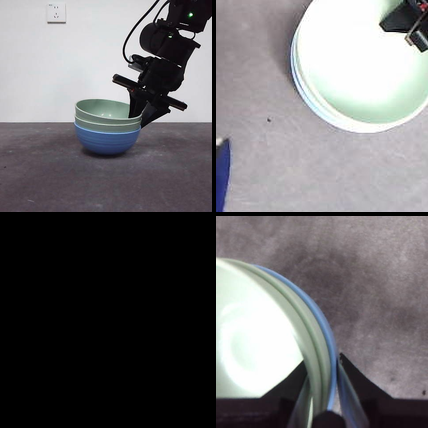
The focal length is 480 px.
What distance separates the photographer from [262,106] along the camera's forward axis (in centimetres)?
49.3

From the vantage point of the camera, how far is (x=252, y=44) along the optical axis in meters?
0.511

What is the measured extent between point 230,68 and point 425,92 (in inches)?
7.93

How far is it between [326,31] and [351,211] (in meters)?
0.172

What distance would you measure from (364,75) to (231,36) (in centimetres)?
15.3

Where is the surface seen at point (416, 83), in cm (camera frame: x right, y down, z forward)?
(8.7, -2.1, 44.1)

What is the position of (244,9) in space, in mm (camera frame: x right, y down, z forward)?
(-84, -105, 521)

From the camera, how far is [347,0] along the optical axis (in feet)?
1.485

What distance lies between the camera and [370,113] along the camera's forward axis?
438mm

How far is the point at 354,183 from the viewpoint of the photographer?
48.1 centimetres

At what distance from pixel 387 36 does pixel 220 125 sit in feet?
0.606

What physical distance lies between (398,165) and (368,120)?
0.263 feet

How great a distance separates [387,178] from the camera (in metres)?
0.485

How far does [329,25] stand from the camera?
0.455m

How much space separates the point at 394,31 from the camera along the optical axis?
457 mm

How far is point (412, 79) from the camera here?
445 millimetres

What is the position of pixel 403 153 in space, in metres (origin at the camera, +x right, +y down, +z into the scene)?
(0.082, 0.048, 0.492)
